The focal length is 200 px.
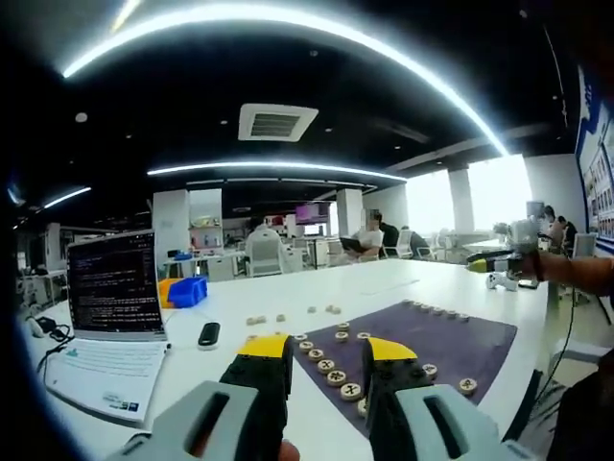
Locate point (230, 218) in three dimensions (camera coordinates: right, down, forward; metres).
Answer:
(-2.620, -0.836, 5.401)

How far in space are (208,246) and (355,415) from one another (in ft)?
12.974

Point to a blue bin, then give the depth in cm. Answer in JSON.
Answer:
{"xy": [189, 289], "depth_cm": 60.8}

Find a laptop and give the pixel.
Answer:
[116, 282]

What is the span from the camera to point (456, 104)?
1.634m

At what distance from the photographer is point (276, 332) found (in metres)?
0.440

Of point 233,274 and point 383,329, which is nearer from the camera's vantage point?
point 383,329

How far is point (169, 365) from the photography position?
0.826 ft

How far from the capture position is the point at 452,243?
4.265 metres

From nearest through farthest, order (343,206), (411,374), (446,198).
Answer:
1. (411,374)
2. (446,198)
3. (343,206)

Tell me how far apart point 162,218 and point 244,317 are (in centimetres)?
526.7

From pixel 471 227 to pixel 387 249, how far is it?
243.3cm

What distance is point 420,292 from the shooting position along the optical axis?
643 mm

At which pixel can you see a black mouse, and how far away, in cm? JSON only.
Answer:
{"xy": [209, 333], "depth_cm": 38.2}

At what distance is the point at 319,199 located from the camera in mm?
6252

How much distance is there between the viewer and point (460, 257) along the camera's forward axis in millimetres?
3951

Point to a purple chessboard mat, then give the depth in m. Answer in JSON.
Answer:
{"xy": [451, 338], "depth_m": 0.317}

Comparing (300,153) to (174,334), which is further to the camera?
(300,153)

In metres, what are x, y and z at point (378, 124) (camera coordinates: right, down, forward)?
(0.934, -2.018, 2.791)

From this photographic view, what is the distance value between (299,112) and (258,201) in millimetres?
4040

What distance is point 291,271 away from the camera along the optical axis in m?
3.265
